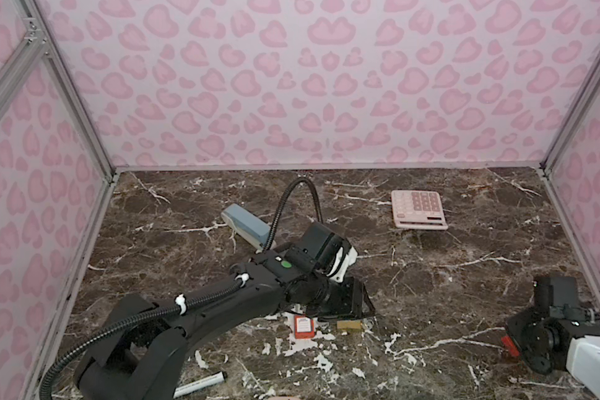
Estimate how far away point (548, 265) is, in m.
1.034
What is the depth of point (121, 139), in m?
1.193
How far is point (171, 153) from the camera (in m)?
1.236
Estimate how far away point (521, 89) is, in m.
1.097
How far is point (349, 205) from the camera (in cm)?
114.6
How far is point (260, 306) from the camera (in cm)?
60.5
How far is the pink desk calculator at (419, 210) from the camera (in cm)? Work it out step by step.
Edges: (393, 207), (445, 212)
Actual size ≈ 12.6 cm
Apparent size = √((445 - 393)² + (212 - 207)²) = 52 px
Focal length ≈ 460 px
Distance = focal length × actual size / apparent size = 460 × 12.6 / 52 = 111.5 cm
